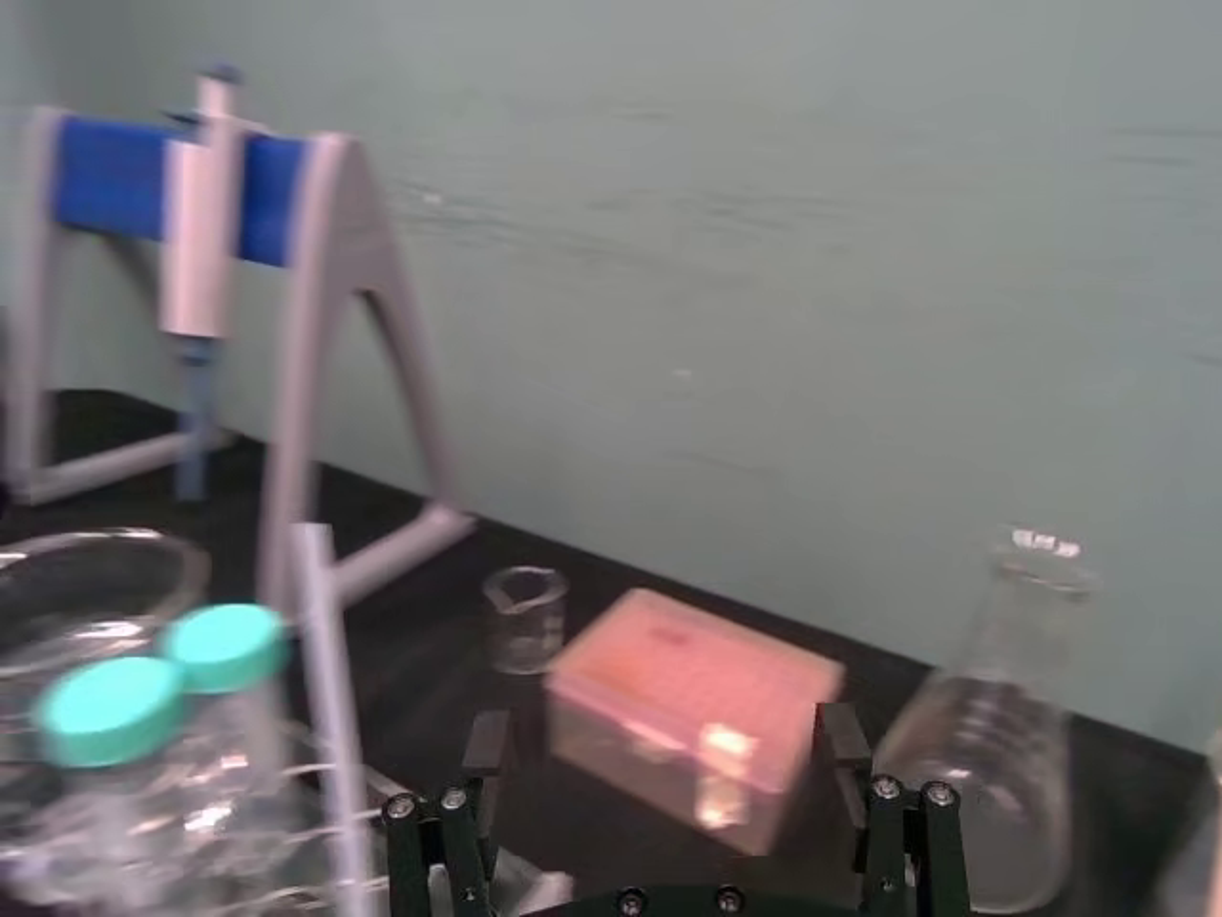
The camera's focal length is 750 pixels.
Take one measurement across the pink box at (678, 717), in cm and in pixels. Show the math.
True size ≈ 9.6 cm
Edge pixels: (644, 797), (721, 619)
Size in the image = √((721 - 644)² + (797 - 619)²) = 194 px
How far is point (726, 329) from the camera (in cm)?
71.0
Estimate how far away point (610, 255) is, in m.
0.74
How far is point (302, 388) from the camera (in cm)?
40.5
